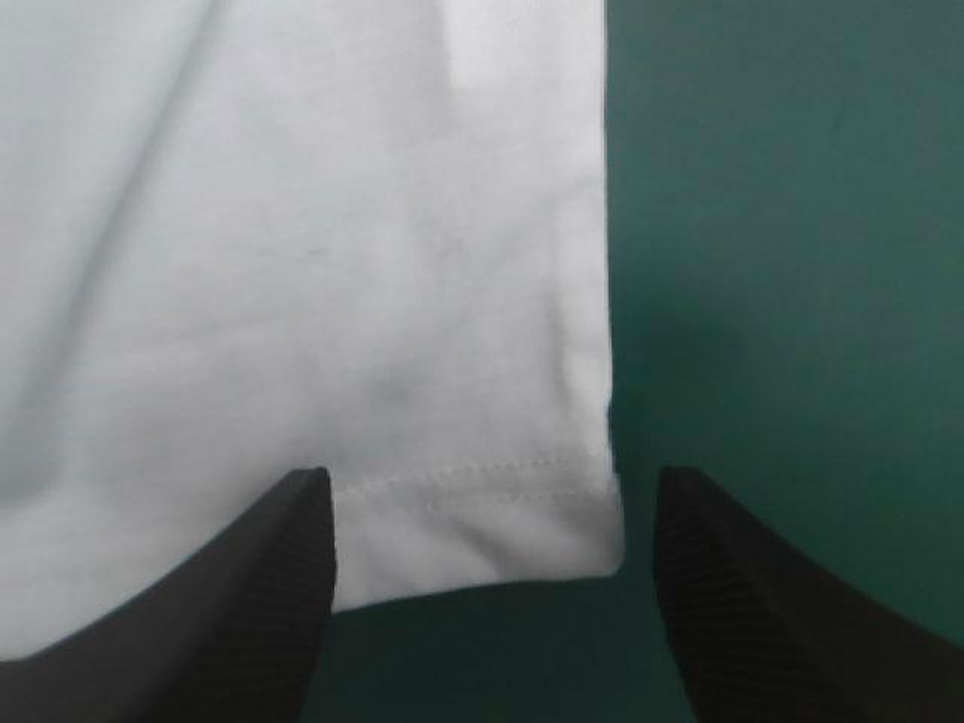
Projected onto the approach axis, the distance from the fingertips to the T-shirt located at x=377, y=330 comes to 2 centimeters.
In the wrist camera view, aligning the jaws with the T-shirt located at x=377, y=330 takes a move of 2 centimeters to the left and 3 centimeters up.
